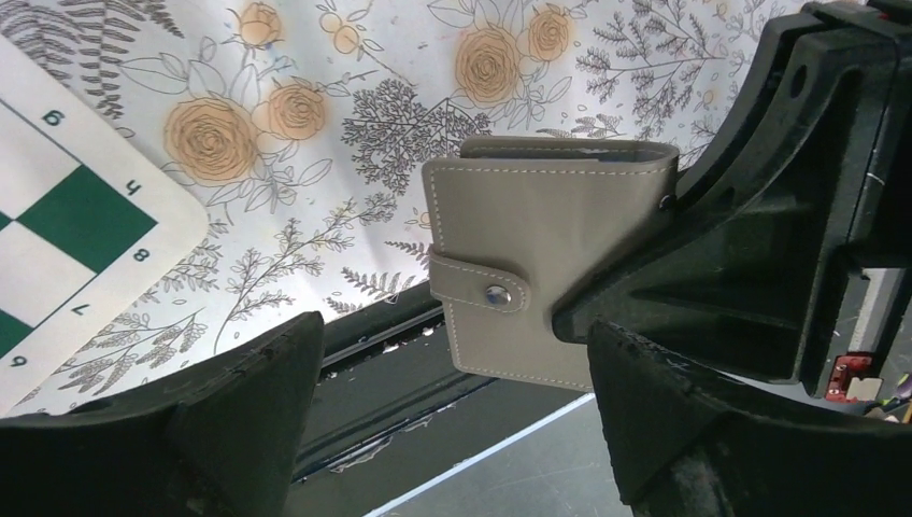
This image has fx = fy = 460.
**Question:** What's the remaining forward stroke to the card holder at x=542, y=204, in centimetres?
**Answer:** 3.1 centimeters

**Question:** Give the lateral move that would center the gripper on the card holder.
A. left 3.0 centimeters
B. right 3.0 centimeters
**Answer:** B

